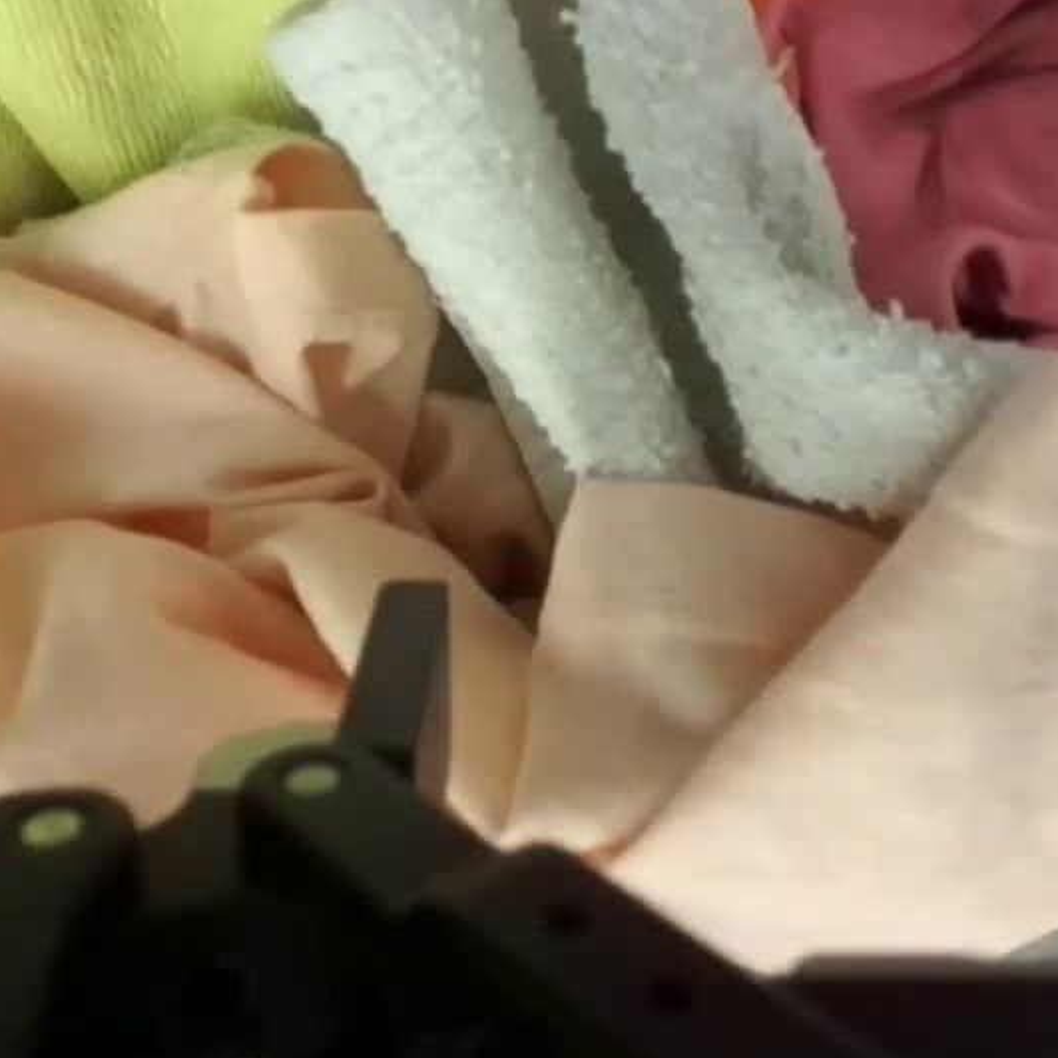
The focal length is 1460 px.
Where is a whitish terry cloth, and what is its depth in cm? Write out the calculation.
Pixel: (532, 80)
Endpoints: (444, 305), (778, 85)
Apparent size = √((778 − 444)² + (305 − 85)²) = 400 px
Real size ≈ 5.1 cm
Distance from the camera = focal length × real size / apparent size = 1460 × 5.1 / 400 = 18.6 cm
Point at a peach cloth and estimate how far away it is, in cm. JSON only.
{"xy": [116, 459], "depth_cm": 23.8}
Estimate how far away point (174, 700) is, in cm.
21.4
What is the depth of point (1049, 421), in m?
0.17
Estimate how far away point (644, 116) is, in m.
0.17
